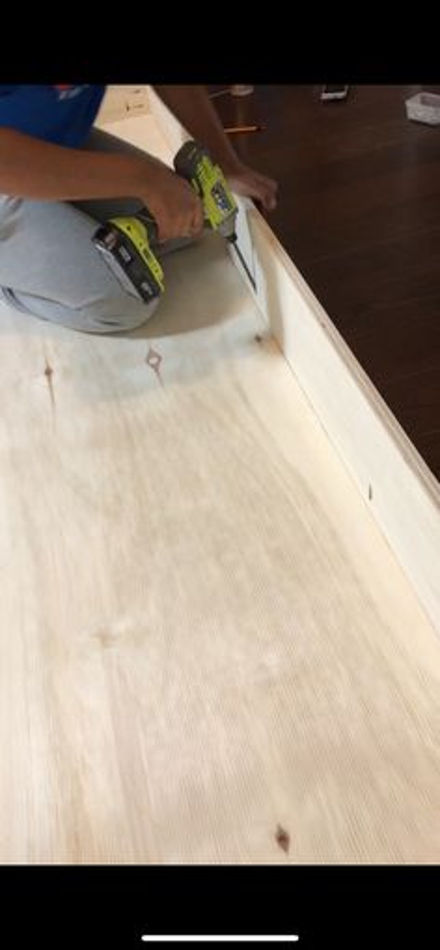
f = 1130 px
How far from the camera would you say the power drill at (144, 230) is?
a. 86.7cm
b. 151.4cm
b. 151.4cm

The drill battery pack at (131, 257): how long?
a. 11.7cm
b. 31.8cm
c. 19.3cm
a. 11.7cm

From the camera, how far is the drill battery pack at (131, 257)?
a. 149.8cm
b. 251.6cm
a. 149.8cm

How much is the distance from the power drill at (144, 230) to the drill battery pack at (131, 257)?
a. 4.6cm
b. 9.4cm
a. 4.6cm

